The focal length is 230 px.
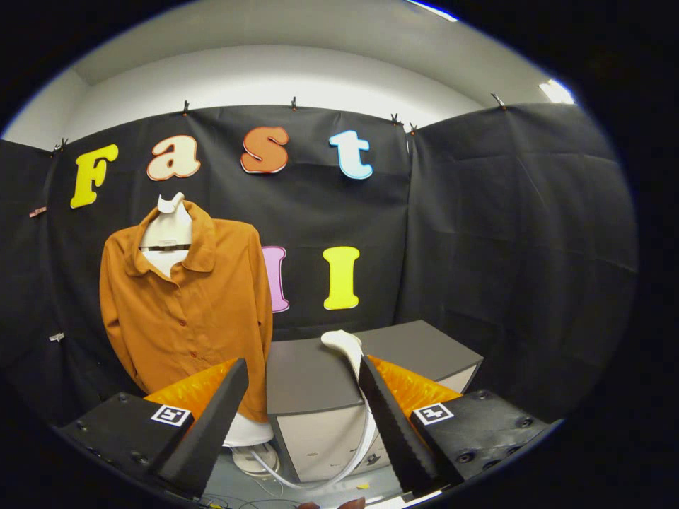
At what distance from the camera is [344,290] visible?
3.399 ft

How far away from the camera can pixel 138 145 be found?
605 millimetres

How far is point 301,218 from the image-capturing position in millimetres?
930

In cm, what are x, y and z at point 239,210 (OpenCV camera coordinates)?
(-38.7, -20.4, 83.4)

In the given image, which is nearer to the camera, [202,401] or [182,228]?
[202,401]

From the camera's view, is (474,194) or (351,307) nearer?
(474,194)

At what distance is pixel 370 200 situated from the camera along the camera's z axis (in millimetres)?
1044

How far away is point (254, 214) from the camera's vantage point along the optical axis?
2.825 ft

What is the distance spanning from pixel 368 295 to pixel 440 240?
0.459m

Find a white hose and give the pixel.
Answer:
(336, 475)

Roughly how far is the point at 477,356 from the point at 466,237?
2.001ft

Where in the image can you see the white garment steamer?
(344,344)

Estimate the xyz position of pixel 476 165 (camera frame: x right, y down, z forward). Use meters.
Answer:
(0.616, -0.445, 0.815)

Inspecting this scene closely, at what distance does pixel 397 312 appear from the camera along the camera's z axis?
1.170 metres

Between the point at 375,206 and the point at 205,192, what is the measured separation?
744mm

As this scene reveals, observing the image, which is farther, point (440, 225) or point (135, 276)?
point (440, 225)

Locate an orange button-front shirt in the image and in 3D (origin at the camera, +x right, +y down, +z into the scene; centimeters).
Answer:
(187, 311), at (-33.2, 14.4, 41.9)

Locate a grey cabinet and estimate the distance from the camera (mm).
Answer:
(336, 382), 439 mm

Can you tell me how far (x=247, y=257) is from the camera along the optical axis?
47.5 cm

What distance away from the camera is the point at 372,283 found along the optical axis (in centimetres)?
108.7

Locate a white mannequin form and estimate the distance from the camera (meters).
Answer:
[170,226], 0.415 meters

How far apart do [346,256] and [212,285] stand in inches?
25.83
